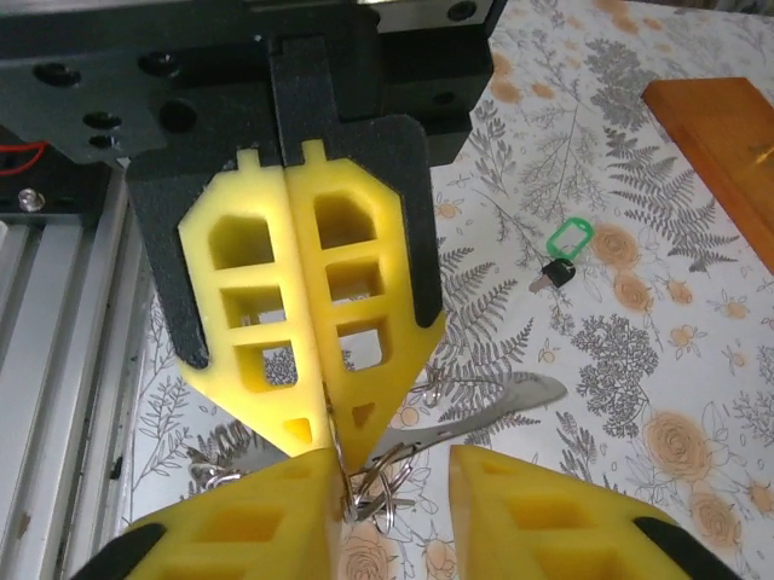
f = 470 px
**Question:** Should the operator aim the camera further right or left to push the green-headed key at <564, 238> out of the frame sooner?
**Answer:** left

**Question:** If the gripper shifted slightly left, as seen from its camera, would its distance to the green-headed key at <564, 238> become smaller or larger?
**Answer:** larger

